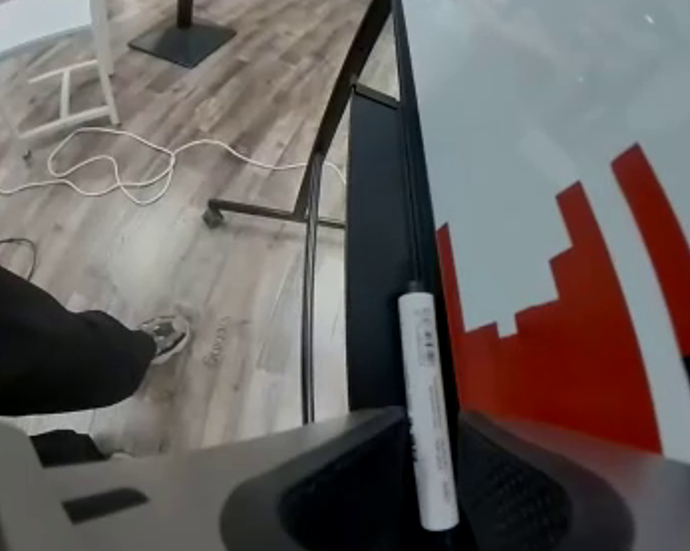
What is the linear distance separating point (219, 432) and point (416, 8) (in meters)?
1.005

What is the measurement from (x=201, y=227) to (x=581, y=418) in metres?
1.119

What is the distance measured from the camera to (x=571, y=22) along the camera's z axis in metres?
0.075

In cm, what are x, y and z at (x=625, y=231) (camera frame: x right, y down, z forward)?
(7.7, -1.2, 6.0)

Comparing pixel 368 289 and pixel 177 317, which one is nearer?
pixel 368 289

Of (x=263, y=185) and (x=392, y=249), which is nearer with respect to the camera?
(x=392, y=249)

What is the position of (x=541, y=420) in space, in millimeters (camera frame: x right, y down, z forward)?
(64, 51, 82)

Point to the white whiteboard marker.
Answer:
(424, 410)

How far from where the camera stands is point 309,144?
4.176 feet

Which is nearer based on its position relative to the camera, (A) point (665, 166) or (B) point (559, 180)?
(A) point (665, 166)

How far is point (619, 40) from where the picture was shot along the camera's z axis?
56 millimetres

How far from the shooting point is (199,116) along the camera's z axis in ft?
3.841

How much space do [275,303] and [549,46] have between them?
0.971 metres

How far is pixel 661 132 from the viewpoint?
47 mm

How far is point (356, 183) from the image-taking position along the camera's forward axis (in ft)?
0.564

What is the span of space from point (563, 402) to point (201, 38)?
77.87 inches

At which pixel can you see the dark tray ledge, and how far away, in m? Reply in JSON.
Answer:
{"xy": [374, 271], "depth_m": 0.155}

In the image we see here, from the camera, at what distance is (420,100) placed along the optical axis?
7.86 inches

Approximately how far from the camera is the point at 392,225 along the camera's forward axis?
0.546 feet
